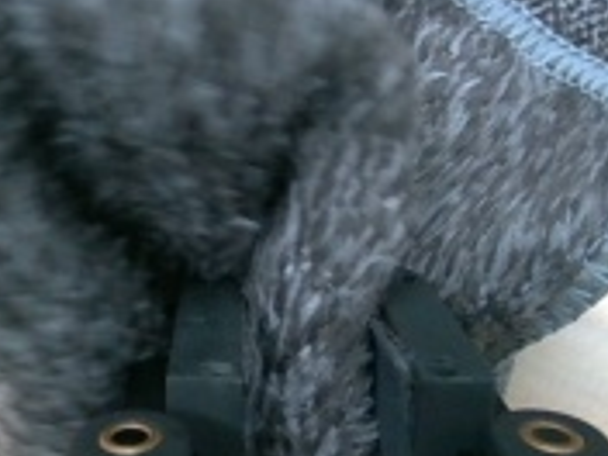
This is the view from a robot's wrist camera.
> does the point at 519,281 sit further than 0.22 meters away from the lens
nope
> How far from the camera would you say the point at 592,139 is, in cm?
11.6 centimeters
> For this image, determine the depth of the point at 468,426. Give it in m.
0.074 meters
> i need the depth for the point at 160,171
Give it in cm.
8.6 centimeters
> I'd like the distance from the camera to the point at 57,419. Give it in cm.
8.5 centimeters
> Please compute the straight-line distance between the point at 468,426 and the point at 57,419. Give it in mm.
46 millimeters
